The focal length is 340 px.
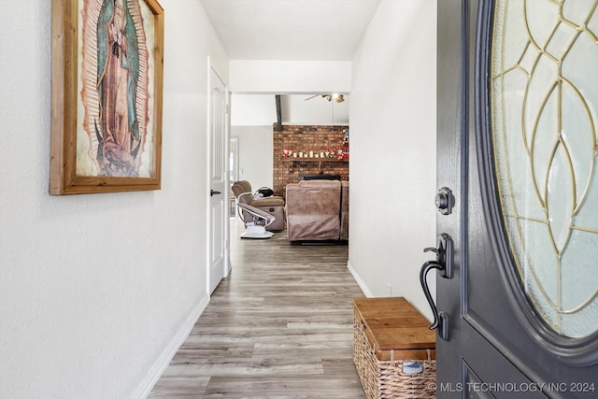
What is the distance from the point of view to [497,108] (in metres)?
0.59

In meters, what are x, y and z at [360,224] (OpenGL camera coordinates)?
(0.60, -0.25, -3.32)

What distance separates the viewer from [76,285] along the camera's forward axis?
1.08m

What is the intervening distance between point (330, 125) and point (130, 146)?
28.6ft

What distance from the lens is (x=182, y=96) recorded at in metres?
2.17

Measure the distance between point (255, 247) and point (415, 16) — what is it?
3885mm

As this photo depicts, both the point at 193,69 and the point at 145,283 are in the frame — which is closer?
the point at 145,283

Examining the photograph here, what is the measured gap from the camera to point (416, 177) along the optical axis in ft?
5.76

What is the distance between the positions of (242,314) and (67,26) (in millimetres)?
2090

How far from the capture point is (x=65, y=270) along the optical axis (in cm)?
103

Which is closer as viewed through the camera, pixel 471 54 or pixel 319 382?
pixel 471 54

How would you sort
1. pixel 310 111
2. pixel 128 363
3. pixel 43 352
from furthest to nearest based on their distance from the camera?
pixel 310 111
pixel 128 363
pixel 43 352

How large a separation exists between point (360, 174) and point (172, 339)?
225 cm

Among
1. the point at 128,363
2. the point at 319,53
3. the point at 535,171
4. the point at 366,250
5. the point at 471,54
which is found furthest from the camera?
the point at 319,53

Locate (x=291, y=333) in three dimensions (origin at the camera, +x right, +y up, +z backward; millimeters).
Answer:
(-46, -881, -2215)

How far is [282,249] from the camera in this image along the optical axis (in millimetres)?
4910

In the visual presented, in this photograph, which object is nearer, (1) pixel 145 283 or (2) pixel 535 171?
(2) pixel 535 171

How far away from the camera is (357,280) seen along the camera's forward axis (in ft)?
10.9

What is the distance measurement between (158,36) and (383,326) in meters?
1.75

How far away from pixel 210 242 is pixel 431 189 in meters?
1.97

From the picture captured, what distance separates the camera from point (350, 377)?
5.67ft

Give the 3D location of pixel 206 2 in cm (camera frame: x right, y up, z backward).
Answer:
(-71, 151, -257)

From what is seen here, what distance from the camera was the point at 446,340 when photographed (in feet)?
2.50
